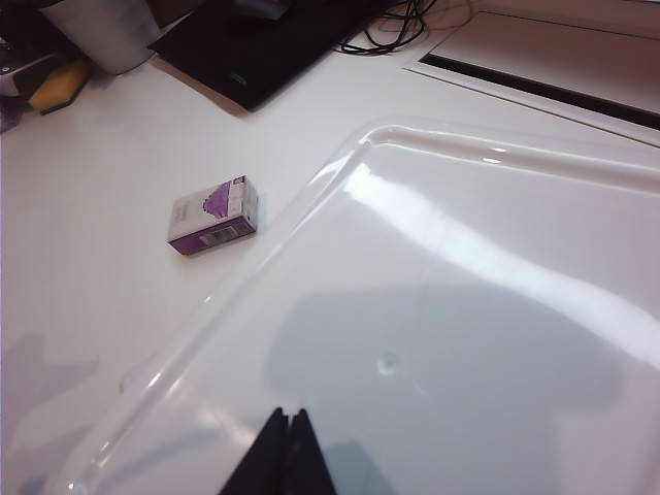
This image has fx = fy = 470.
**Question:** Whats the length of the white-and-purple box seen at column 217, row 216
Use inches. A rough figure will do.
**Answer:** 3 in

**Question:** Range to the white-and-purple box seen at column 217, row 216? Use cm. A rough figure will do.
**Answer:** 40 cm

